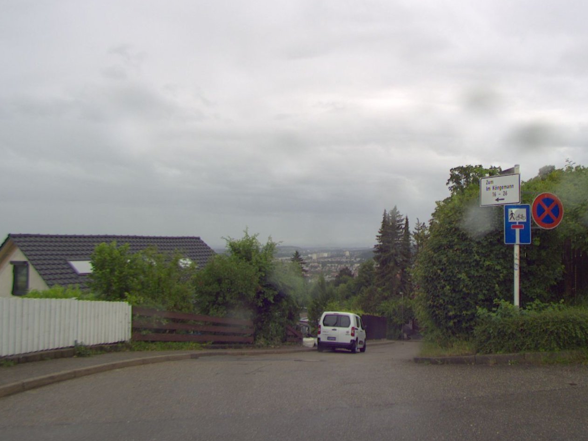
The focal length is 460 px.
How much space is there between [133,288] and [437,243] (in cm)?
796

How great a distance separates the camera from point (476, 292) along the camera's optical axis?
7684 millimetres

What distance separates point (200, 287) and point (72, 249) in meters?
9.11

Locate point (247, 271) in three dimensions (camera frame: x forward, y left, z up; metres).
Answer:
(17.08, 1.65, -1.81)

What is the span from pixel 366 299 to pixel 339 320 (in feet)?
181

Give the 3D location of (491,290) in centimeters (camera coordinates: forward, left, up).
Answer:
(756, -337, -114)

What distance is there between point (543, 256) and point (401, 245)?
197 ft

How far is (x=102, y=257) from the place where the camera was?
39.6 feet

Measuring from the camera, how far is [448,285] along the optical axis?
7.74m

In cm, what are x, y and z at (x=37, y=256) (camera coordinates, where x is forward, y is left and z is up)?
(2084, 1076, -147)

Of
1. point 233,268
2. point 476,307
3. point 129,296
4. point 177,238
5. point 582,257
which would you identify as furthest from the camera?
point 177,238

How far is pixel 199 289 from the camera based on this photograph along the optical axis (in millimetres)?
16842

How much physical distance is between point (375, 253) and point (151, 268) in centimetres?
5615

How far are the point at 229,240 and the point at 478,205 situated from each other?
44.6ft

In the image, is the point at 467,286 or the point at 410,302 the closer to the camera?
the point at 467,286

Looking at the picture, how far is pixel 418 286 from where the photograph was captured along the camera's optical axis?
8447 mm

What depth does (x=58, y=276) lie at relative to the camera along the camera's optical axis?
20.2m

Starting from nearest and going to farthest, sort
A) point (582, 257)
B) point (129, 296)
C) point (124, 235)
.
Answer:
point (582, 257), point (129, 296), point (124, 235)

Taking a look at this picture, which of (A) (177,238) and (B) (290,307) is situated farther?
(A) (177,238)

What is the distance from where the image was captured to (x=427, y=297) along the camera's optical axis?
861cm

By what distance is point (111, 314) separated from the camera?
10625mm

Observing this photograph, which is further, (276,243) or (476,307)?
(276,243)

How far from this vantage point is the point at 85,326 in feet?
32.0
